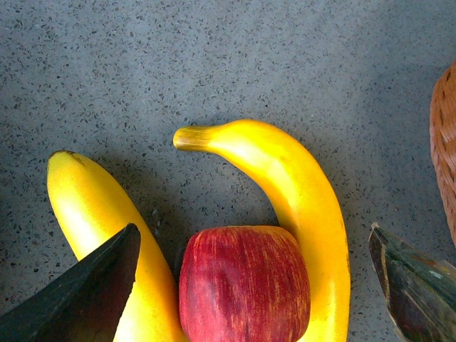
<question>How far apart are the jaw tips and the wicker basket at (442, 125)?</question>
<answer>Around 21.8 cm, I'd say.</answer>
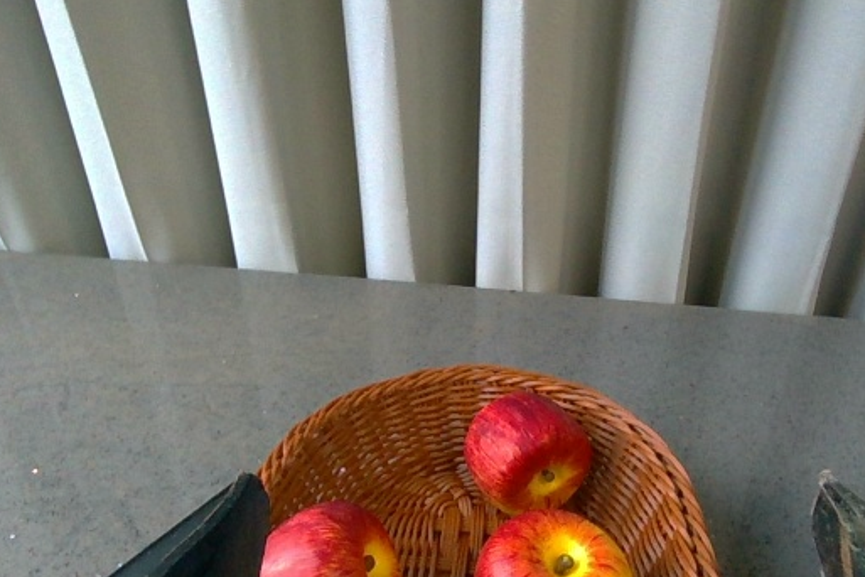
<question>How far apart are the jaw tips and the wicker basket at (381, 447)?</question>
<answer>Around 33.6 cm, I'd say.</answer>
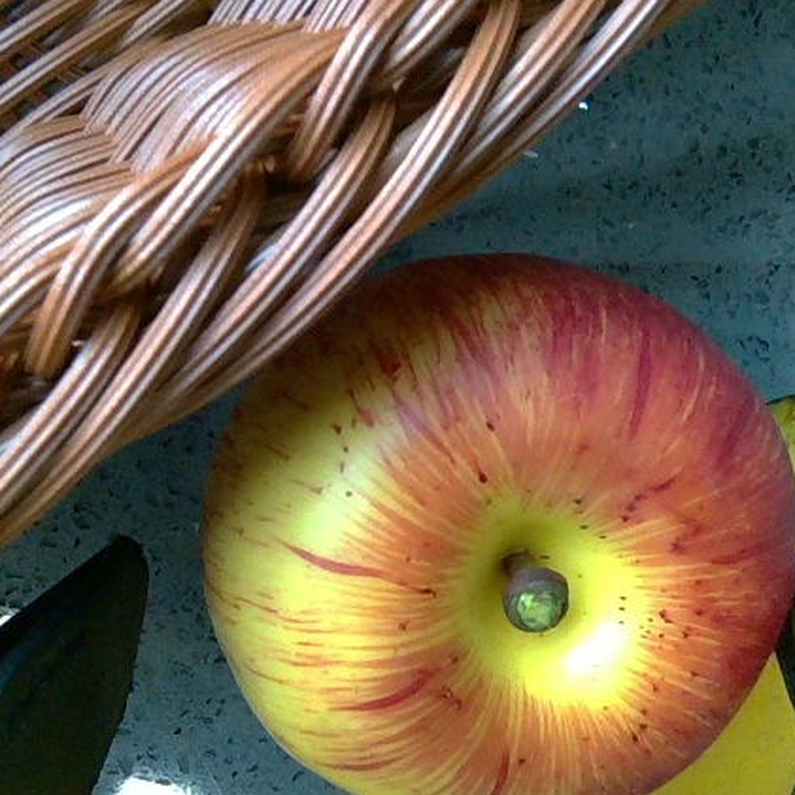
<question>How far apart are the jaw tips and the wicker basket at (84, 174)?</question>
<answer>Around 6.5 cm, I'd say.</answer>
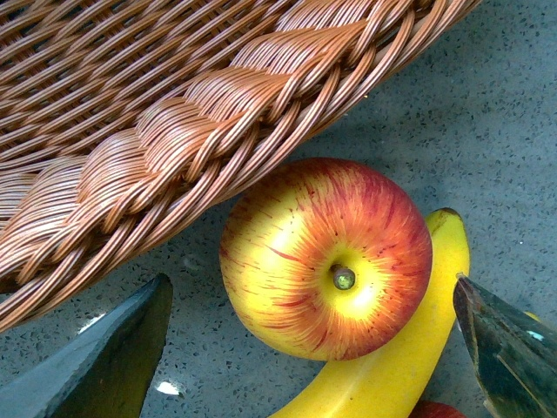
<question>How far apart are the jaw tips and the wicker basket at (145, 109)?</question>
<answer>Around 9.4 cm, I'd say.</answer>
